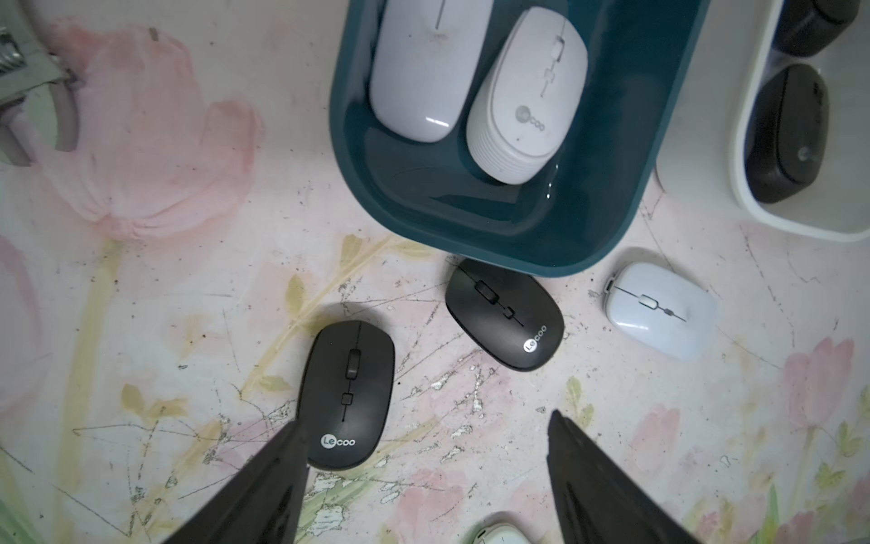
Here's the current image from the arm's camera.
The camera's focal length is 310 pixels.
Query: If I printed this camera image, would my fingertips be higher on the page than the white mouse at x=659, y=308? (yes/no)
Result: No.
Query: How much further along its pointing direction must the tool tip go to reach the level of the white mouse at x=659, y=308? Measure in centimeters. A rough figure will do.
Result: 13 centimeters along the approach axis.
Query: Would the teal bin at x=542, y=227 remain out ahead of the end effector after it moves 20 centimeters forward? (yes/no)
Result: no
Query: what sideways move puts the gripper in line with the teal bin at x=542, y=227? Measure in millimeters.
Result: Close to 77 millimeters to the right.
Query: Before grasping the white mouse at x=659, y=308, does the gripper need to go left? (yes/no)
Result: no
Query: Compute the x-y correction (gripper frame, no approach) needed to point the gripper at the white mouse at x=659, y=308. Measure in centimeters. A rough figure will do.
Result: The gripper should go 18 centimeters to the right and 5 centimeters down.
